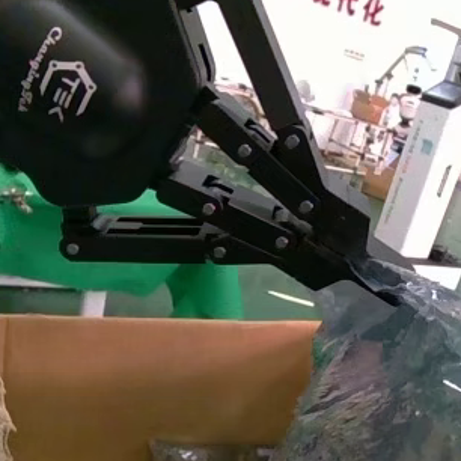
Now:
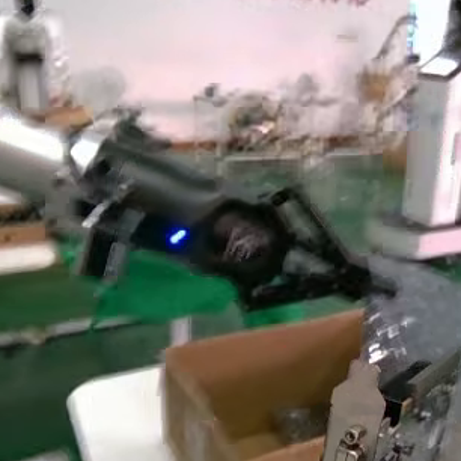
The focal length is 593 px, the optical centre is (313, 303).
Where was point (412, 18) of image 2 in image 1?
[421, 49]
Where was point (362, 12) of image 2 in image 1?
[374, 33]
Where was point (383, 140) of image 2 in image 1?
[368, 163]
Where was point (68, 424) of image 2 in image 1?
out of view
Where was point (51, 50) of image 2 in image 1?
out of view
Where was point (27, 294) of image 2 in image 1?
out of view
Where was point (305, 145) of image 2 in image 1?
hidden
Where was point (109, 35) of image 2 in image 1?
out of view
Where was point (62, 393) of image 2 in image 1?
out of view
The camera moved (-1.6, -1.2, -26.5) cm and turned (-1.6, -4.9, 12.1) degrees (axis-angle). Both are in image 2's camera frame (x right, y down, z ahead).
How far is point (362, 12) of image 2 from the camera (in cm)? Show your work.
Match in image 1: (374, 33)
Lens distortion: small
With the camera's turn undone = (374, 33) rotated by (1.6, 4.9, -12.1) degrees = (365, -2)
Parallax in y = -2 - 12 = -14 px
Pixels from centre = -2 - 303 = -305 px
Depth = (focal length * move down - pixels from centre * move ahead) / parallax = (593 * (-1.2) - (-305) * (-26.5)) / (-14) = (-711.6 - 8082.5) / (-14) = -8794.1 / (-14) = 628.1 cm
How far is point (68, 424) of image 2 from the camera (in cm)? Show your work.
Match in image 1: out of view, so can't triangulate
Depth ~ 199.2 cm
